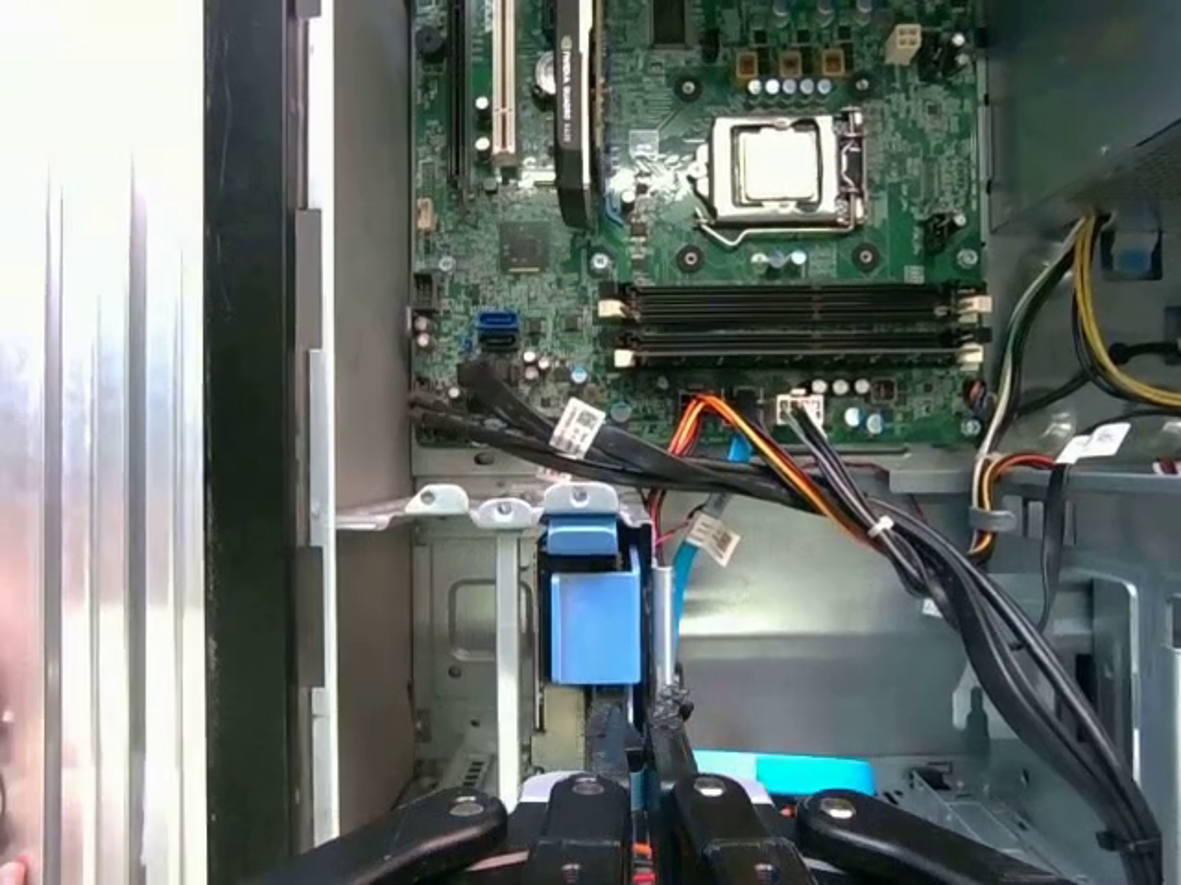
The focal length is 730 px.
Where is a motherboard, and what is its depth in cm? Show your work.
Position in the image: (678, 198)
Edges: (414, 223), (980, 223)
Span in pixels = 980 - 414 = 566 px
Physical span ~ 24.4 cm
Distance from the camera = focal length * physical span / span in pixels = 730 * 24.4 / 566 = 31.5 cm
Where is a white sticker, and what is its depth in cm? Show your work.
Position in the image: (711, 535)
Edges: (693, 524), (733, 551)
Span in pixels = sqrt((733 - 693)**2 + (551 - 524)**2) = 48 px
Physical span ~ 1.8 cm
Distance from the camera = focal length * physical span / span in pixels = 730 * 1.8 / 48 = 27.4 cm
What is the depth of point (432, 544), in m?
0.328
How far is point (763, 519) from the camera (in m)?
0.331
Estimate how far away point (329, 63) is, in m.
0.165
